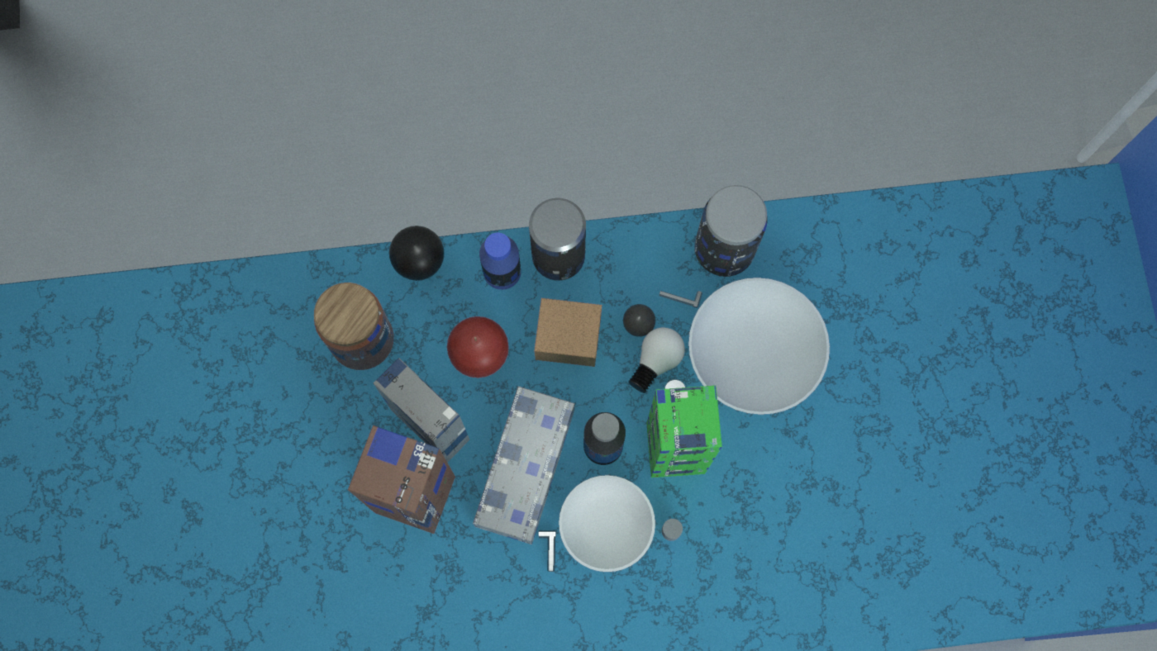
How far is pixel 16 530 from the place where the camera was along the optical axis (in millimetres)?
1577

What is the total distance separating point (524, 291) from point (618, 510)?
29.3cm

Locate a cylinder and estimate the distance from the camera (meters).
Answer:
(672, 529), 1.554 meters

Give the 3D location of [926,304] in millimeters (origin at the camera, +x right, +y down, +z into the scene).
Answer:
(428, -26, 1651)

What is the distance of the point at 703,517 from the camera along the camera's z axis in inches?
62.34

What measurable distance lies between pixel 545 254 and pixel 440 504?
0.313m

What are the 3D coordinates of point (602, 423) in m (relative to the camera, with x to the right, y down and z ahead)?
(0.027, 0.108, 1.487)

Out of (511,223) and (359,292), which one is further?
(511,223)

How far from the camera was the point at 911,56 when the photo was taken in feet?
8.283

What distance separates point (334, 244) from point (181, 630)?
1.010 m

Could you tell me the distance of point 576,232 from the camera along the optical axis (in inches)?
60.84

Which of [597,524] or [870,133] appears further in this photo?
[870,133]

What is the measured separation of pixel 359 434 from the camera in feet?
5.274

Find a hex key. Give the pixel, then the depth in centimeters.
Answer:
[682, 299], 164.6 centimeters

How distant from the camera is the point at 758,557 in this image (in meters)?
1.572

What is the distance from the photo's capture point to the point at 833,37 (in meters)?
2.534

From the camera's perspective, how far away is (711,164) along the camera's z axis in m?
2.468

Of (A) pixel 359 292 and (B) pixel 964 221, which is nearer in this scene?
(A) pixel 359 292

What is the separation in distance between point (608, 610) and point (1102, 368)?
0.667 metres
